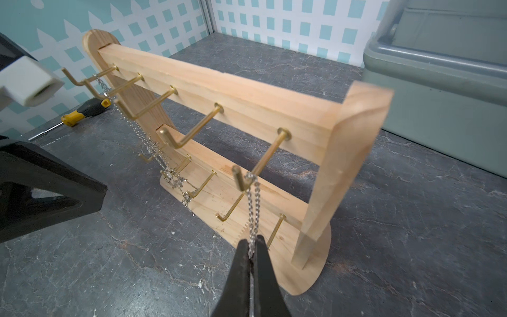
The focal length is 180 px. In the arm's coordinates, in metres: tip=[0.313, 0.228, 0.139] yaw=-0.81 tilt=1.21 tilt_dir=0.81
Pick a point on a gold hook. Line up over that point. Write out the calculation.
Gold hook: pixel (256, 171)
Spot straight below the gripper: (265, 291)
Error right in the image ~ 0.008 m, after correcting for the viewing angle (in raw pixels, the point is left of the landing spot)
Error up in the image ~ 0.013 m
Image right, in the arm's axes = (cos(yaw), sin(yaw)) = (cos(-0.81), sin(-0.81)) = (0.689, -0.724)
Image up, in the arm's axes = (-sin(yaw), cos(yaw)) = (0.724, 0.689)
Move = error right * image right + error up * image up = 0.008 * (0.689, -0.724) + 0.013 * (0.724, 0.689) = (0.015, 0.003) m
Goal = tip + move = (0.313, 0.228) + (0.015, 0.003) = (0.328, 0.231) m
Length of the move = sqrt(0.015**2 + 0.003**2) = 0.015 m
Already lined up (within 0.02 m)? 0.015 < 0.02, so yes
